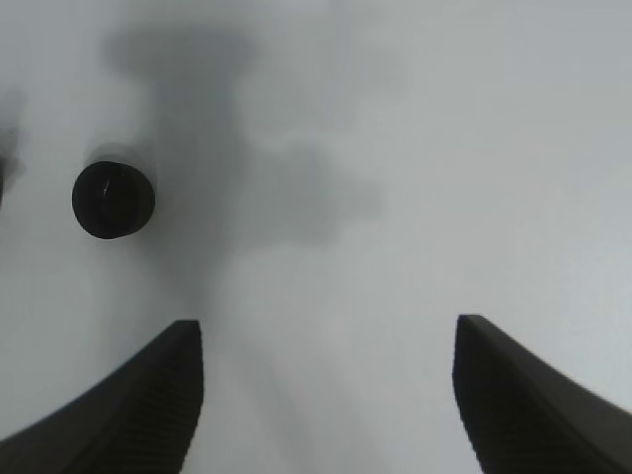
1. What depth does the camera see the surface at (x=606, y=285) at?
Estimated at 11.6 inches.
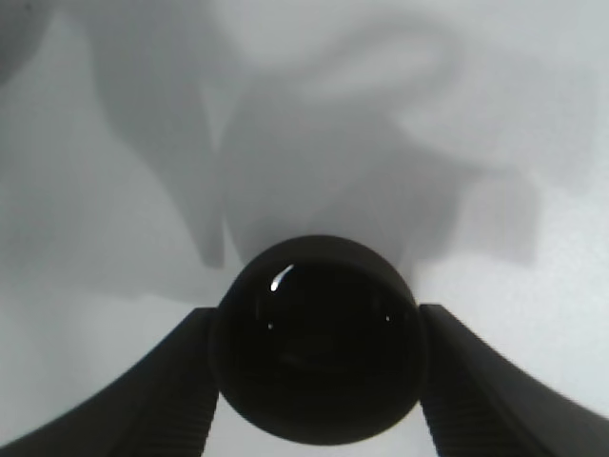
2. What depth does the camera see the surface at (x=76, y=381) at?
Estimated at 6.5 inches.
